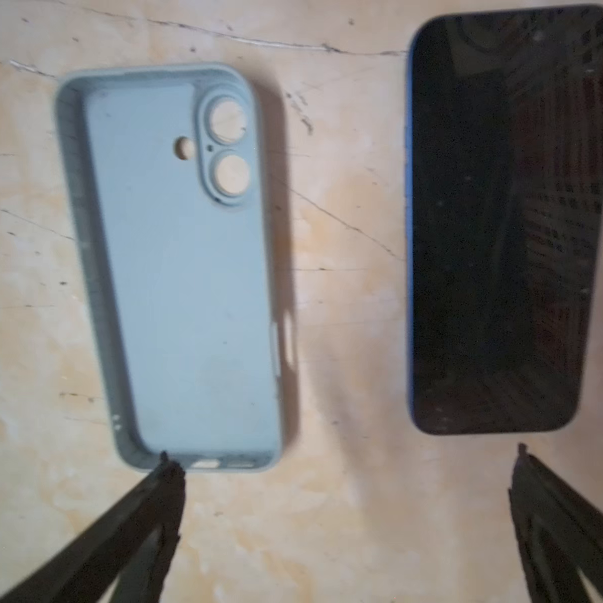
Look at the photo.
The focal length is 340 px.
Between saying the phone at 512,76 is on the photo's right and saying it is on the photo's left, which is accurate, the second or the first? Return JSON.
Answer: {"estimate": "the first"}
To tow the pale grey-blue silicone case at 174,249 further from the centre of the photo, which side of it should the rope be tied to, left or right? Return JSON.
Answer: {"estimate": "left"}
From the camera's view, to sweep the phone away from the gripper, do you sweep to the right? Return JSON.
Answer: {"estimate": "yes"}
